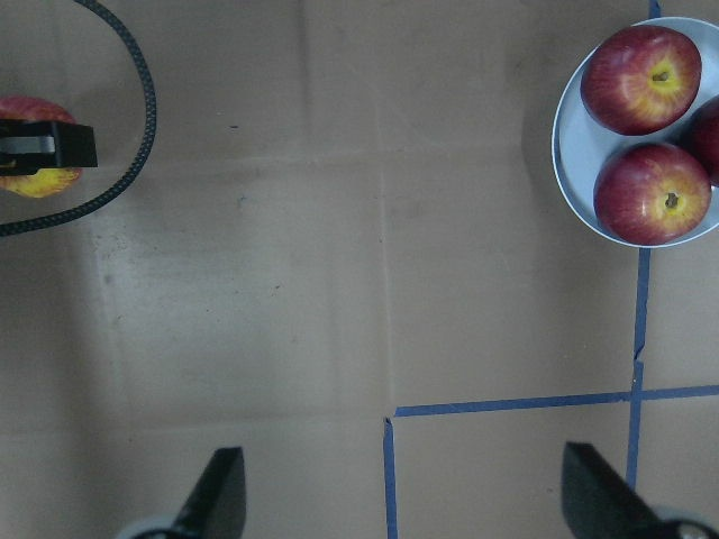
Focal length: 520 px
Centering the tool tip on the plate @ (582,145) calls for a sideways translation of 6.8 inches right.
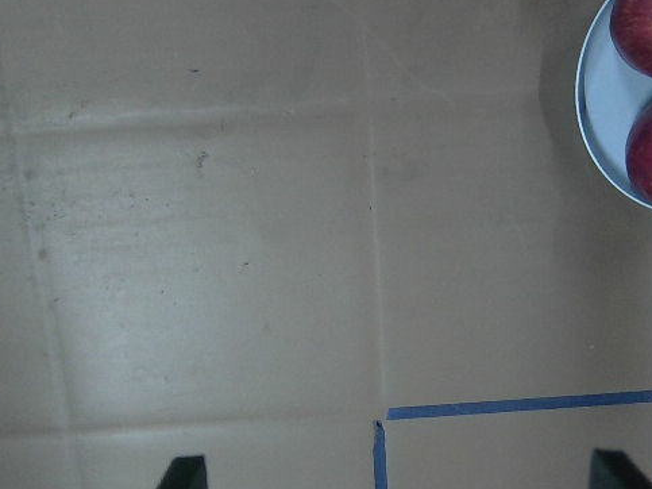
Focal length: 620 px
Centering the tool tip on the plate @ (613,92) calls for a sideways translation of 6.8 inches right.
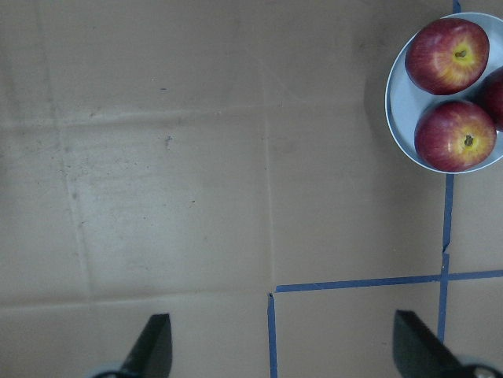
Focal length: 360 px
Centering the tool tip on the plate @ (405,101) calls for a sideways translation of 6.7 inches right.
